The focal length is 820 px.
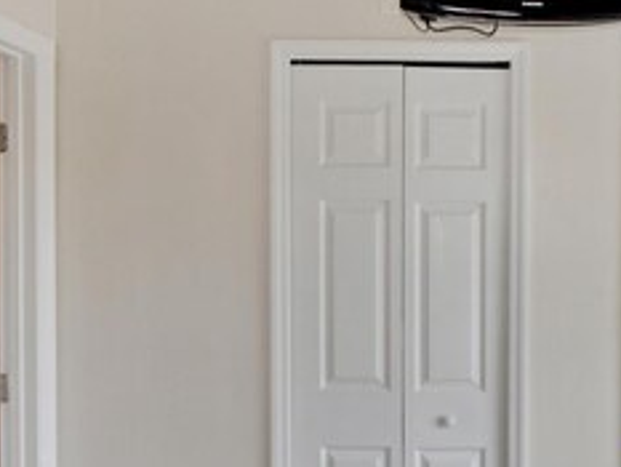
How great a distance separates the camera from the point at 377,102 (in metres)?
2.56

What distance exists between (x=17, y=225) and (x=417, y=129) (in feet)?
3.96

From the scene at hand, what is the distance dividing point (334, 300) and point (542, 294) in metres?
0.65

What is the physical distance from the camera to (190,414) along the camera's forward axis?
263 cm

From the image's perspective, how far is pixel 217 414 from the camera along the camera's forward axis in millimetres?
2615

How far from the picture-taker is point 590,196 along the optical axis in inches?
94.3

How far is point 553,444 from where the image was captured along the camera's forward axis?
2.40 metres

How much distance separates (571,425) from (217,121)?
1.43 metres

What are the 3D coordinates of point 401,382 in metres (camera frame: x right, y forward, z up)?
(0.29, 2.52, -0.46)

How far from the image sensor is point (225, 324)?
2.62m

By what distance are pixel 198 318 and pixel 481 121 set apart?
1.06 meters

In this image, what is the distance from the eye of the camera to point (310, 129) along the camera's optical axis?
2.59 metres

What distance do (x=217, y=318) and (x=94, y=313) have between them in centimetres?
37

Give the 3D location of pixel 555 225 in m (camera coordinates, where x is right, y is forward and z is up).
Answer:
(0.75, 2.42, 0.03)

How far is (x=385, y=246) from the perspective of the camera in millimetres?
2546

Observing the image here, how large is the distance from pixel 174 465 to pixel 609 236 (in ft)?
4.96

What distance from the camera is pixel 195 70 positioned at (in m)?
2.65

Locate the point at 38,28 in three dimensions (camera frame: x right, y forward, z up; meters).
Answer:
(-0.77, 2.66, 0.60)
